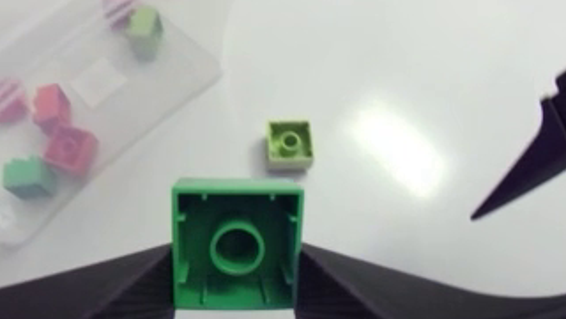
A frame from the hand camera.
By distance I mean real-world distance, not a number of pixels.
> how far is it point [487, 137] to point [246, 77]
22.0 centimeters
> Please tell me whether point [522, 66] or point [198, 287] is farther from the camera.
Point [522, 66] lies farther out.
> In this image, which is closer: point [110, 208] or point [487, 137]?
Point [110, 208], by the look of it.
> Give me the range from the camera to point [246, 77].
The depth is 32.7 centimeters.
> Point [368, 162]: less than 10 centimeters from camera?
No
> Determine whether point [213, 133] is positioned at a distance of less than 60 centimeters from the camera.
Yes
